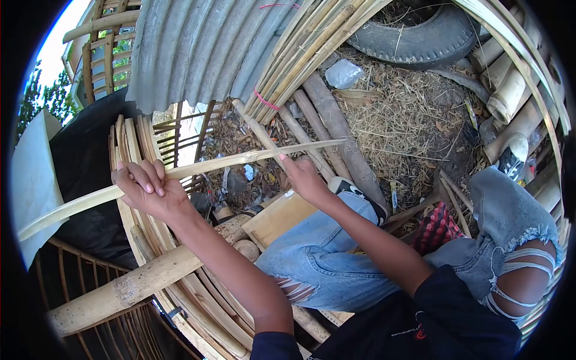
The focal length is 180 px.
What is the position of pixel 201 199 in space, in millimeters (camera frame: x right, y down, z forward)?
(-1082, 257, 1933)

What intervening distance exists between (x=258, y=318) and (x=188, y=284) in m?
0.38

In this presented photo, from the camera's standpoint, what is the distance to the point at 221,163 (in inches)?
11.50

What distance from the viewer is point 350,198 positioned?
23.80 inches

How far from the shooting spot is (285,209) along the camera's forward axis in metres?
0.70

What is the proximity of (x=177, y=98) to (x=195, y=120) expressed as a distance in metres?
3.29

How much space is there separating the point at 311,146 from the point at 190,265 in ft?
1.56

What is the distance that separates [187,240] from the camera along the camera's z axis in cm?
21.5

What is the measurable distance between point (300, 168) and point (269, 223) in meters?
0.34

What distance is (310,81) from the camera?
0.65 metres

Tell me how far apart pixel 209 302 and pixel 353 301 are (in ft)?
1.53

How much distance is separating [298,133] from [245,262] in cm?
64.7

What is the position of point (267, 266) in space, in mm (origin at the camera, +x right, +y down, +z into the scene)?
(-54, 179, 337)

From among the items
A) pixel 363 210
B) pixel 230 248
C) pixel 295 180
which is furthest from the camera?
pixel 363 210

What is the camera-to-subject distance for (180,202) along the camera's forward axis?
216 mm

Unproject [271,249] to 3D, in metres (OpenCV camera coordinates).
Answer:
(-0.051, 0.161, 0.383)

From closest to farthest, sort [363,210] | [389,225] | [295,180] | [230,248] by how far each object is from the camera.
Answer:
1. [230,248]
2. [295,180]
3. [363,210]
4. [389,225]

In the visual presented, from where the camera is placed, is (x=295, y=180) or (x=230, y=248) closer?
(x=230, y=248)

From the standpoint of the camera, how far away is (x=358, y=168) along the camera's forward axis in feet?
2.15

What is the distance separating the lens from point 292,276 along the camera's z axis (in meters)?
0.33

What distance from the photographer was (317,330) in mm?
545

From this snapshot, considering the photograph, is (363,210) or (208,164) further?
(363,210)
